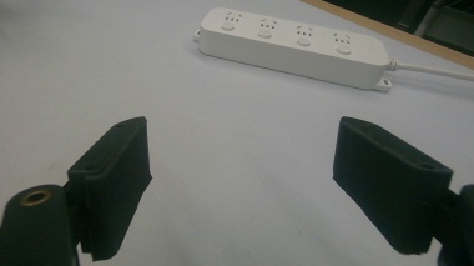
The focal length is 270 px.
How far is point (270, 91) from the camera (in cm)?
27.2
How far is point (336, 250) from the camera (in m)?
0.162
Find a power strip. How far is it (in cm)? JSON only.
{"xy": [339, 56], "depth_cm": 27.1}
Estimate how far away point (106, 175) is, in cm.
6.4
